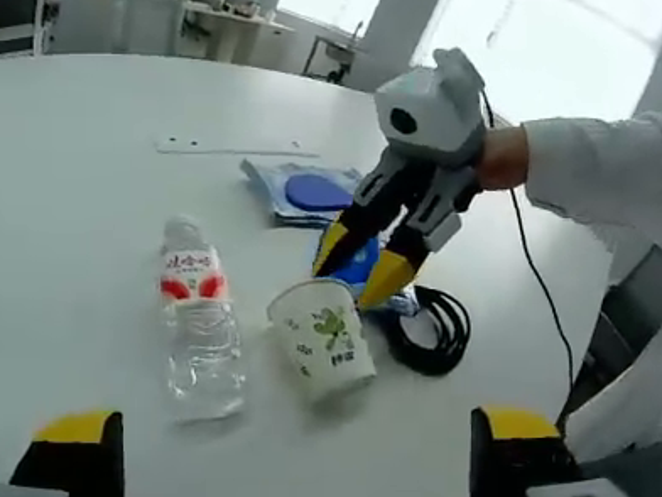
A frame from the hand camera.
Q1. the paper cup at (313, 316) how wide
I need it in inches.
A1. 2.3

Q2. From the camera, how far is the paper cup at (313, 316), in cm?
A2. 25.5

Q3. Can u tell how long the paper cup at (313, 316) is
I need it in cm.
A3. 8.6

